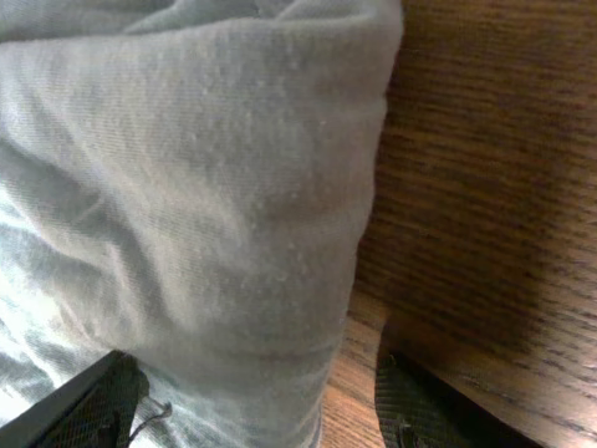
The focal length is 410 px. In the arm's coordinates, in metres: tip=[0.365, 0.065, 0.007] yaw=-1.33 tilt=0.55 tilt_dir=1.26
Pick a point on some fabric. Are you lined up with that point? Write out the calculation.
Fabric: at (131, 138)
Going straight down, the gripper lands at: (255, 370)
Error right in the image ≈ -0.023 m
Error up in the image ≈ 0.054 m
Image right, in the arm's axes = (cos(yaw), sin(yaw)) = (cos(-1.33), sin(-1.33)) = (0.238, -0.971)
Image up, in the arm's axes = (-sin(yaw), cos(yaw)) = (0.971, 0.238)
Move = error right × image right + error up × image up = -0.023 × (0.238, -0.971) + 0.054 × (0.971, 0.238) = (0.047, 0.035) m
Target = tip + move = (0.365, 0.065) + (0.047, 0.035) = (0.412, 0.100) m
Length of the move = √(0.047² + 0.035²) = 0.059 m
Lined up (within 0.02 m)? 0.059 ≥ 0.02, so no
